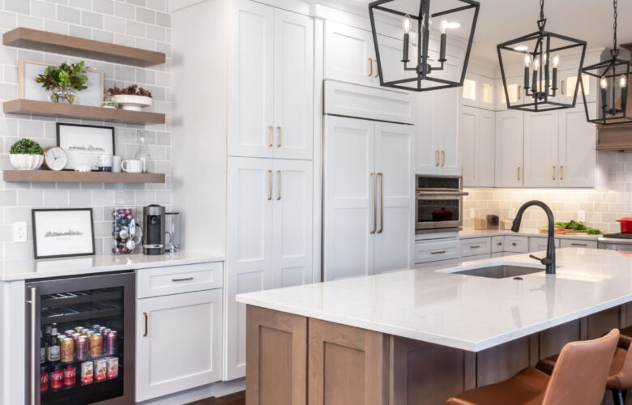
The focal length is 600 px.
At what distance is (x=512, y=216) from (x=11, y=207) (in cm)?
537

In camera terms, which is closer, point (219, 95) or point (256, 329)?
point (256, 329)

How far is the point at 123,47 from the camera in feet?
12.3

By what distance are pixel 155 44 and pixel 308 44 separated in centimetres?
107

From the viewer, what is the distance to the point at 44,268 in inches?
124

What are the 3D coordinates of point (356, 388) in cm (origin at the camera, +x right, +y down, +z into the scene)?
(14, 64, 206)

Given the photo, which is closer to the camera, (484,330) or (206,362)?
(484,330)

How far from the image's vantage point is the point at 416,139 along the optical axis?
17.1 ft

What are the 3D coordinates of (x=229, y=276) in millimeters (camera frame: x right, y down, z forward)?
(-551, 473, 3832)

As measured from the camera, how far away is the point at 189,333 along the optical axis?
145 inches

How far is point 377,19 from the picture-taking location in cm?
470

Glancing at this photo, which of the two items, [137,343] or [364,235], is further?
[364,235]

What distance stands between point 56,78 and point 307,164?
1.70 m

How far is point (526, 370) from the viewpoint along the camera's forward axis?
2477 mm

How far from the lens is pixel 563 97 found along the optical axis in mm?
6246

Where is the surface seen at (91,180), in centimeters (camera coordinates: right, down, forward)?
(-135, -13, 359)

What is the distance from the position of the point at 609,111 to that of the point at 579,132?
8.58ft

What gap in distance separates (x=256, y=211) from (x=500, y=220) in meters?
4.07

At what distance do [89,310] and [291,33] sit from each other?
2.24m

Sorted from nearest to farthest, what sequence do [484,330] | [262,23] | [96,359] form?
1. [484,330]
2. [96,359]
3. [262,23]

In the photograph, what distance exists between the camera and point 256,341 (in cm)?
245

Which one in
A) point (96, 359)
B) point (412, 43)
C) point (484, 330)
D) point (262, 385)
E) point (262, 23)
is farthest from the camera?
point (412, 43)

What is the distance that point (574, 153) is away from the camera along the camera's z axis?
616cm
